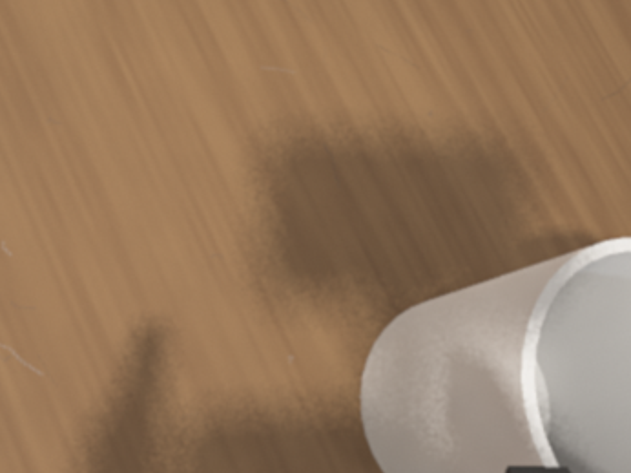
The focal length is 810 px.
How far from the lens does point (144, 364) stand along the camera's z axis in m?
0.250

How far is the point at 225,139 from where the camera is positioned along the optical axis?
273 mm

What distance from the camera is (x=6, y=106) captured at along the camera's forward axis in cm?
25.4

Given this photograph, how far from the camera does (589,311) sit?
24.3 centimetres

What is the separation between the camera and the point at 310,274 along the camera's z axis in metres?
0.272

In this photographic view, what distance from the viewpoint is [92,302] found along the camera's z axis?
24.9 centimetres

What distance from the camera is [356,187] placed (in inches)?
11.18

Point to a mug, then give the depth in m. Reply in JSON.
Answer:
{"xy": [611, 400], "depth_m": 0.252}

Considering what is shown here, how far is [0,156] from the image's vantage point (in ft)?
0.820
